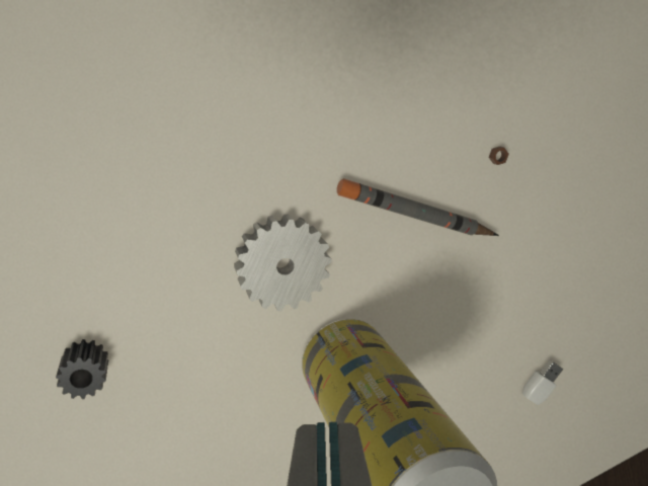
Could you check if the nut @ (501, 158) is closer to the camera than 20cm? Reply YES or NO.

NO.

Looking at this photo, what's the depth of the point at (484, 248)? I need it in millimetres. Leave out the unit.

357

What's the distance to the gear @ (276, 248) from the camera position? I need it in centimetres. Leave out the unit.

30.4

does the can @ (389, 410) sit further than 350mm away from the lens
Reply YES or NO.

NO.

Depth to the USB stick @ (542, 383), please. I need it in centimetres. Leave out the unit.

39.1

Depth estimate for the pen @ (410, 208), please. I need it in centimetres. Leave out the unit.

32.2

